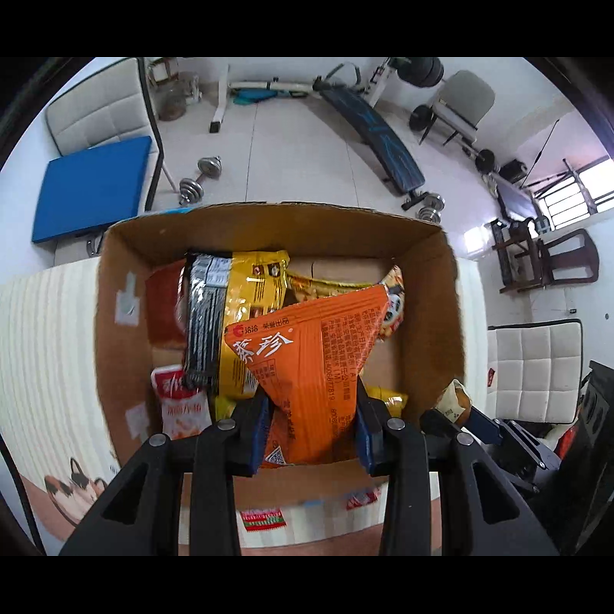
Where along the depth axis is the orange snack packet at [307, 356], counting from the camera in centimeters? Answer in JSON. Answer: {"result_cm": 9.2}
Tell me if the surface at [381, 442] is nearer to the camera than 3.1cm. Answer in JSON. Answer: {"result": false}
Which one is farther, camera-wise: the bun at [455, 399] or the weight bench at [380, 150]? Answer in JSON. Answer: {"result": "weight bench"}
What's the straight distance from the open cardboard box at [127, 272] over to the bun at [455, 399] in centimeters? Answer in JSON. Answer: {"result_cm": 29.3}
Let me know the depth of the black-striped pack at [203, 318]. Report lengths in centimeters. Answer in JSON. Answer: {"result_cm": 21.1}
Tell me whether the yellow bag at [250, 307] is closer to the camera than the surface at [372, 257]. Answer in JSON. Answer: {"result": true}
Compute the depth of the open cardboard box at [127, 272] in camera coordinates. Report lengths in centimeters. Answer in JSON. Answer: {"result_cm": 17.4}
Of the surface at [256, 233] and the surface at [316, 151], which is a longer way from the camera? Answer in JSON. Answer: {"result": "surface at [316, 151]"}
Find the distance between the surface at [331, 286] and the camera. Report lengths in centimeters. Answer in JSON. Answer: {"result_cm": 24.4}
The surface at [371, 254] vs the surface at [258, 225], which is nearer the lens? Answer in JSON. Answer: {"result": "surface at [258, 225]"}
